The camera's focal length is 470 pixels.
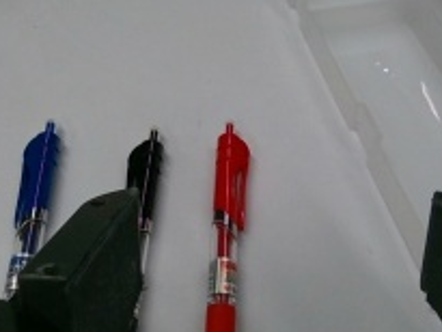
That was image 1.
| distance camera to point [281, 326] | 18.6 cm |
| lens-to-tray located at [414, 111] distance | 25.2 cm |
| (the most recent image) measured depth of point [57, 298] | 6.7 cm |
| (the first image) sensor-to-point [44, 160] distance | 22.4 cm |
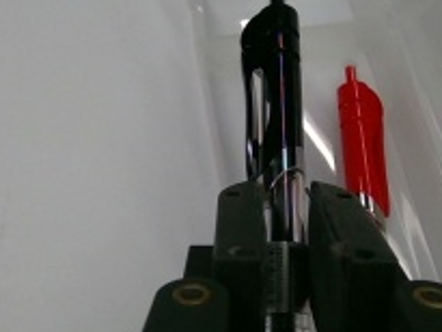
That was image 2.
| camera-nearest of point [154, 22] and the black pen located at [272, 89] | the black pen located at [272, 89] |
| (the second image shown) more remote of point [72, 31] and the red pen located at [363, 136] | point [72, 31] |
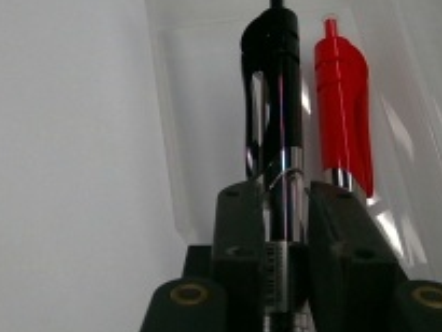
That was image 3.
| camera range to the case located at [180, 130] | 14.7 cm |
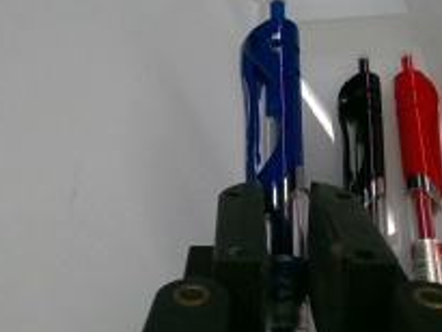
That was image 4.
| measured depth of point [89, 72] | 19.0 cm |
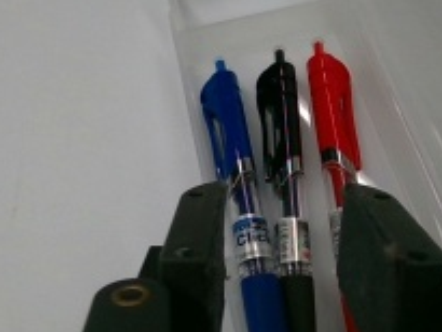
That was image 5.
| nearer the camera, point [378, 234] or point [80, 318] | point [378, 234] |
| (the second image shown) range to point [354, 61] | 18.8 cm |
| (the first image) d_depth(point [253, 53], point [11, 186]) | 5.2 cm |
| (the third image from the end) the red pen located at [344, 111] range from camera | 13.8 cm |
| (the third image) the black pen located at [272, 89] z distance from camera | 11.0 cm |
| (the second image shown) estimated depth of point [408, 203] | 16.6 cm |
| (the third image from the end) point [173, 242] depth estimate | 13.5 cm |
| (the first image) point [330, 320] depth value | 18.7 cm |
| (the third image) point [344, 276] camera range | 7.0 cm |
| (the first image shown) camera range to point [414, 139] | 24.1 cm |
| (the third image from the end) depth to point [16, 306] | 12.9 cm |
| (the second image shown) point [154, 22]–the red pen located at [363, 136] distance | 9.6 cm |
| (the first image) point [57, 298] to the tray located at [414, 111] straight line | 23.0 cm |
